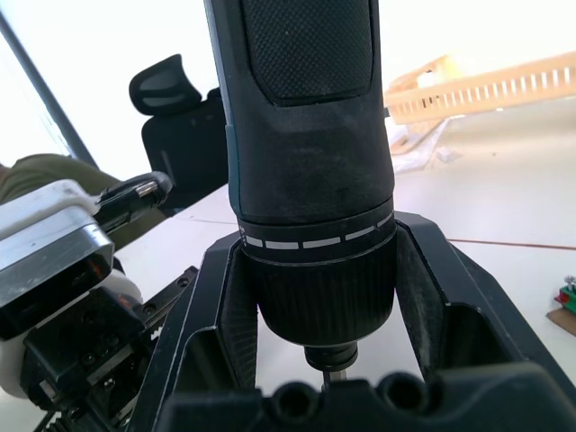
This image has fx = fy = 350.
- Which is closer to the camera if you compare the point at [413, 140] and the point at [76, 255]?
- The point at [76, 255].
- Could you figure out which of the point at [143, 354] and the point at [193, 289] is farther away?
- The point at [143, 354].
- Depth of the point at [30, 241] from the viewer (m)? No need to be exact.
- About 0.10 meters.
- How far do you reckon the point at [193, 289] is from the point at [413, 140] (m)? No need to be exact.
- About 0.45 meters.
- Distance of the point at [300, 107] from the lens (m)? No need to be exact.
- About 0.07 meters.
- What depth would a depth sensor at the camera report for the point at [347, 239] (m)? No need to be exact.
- About 0.07 meters.
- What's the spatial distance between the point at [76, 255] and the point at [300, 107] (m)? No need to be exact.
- About 0.08 meters.
